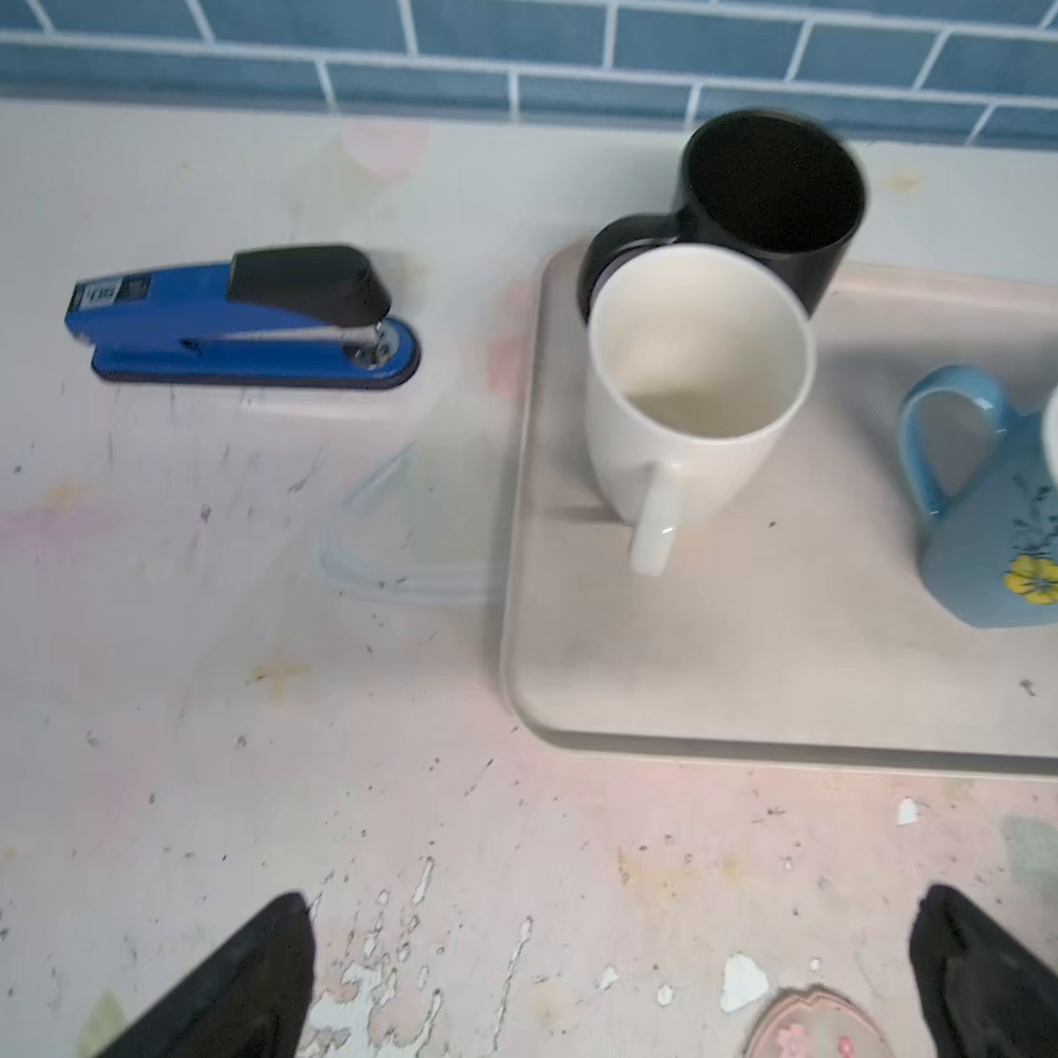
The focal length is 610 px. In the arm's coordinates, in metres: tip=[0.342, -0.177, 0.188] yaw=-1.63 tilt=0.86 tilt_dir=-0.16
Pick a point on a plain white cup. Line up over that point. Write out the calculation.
Plain white cup: pixel (703, 344)
Going straight down, the gripper lands at: (554, 860)
Offset right in the image: about 0.055 m
Offset up in the image: about 0.191 m
Image right, in the arm's axes = (cos(yaw), sin(yaw)) = (cos(-1.63), sin(-1.63)) = (-0.059, -0.998)
Image up, in the arm's axes = (-sin(yaw), cos(yaw)) = (0.998, -0.059)
Move = offset right * image right + offset up * image up = 0.055 * (-0.059, -0.998) + 0.191 * (0.998, -0.059) = (0.187, -0.066) m
New position = tip + move = (0.342, -0.177) + (0.187, -0.066) = (0.529, -0.243) m
Length of the move = sqrt(0.187^2 + (-0.066)^2) = 0.198 m
Lined up before the move (within 0.02 m)? 0.198 >= 0.02, so no
